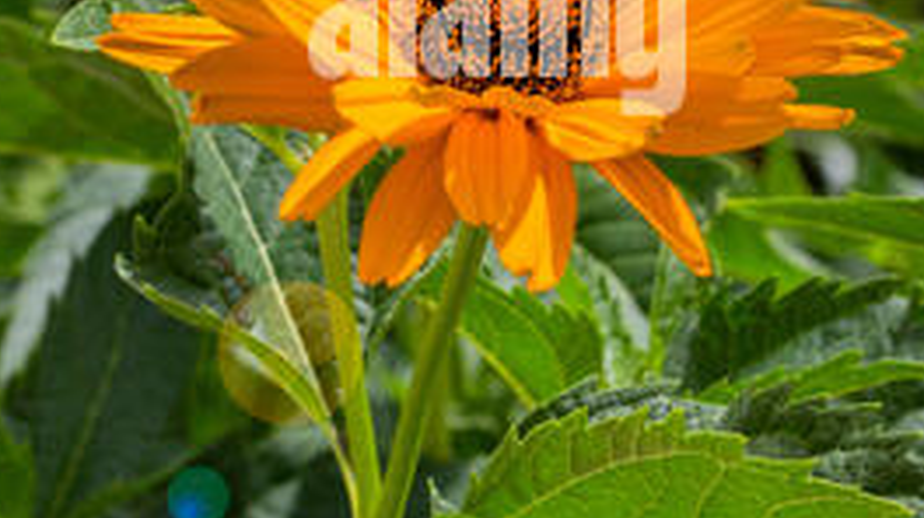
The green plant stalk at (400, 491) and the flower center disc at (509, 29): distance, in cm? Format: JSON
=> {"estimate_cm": 4.6}
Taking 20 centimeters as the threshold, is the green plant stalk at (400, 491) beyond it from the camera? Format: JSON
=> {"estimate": true}
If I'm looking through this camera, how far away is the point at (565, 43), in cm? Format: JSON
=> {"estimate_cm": 27.3}
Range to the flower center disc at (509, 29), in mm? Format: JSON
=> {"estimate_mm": 272}
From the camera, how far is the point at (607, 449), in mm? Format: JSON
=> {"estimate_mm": 263}
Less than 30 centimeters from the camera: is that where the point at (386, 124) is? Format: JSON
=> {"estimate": true}
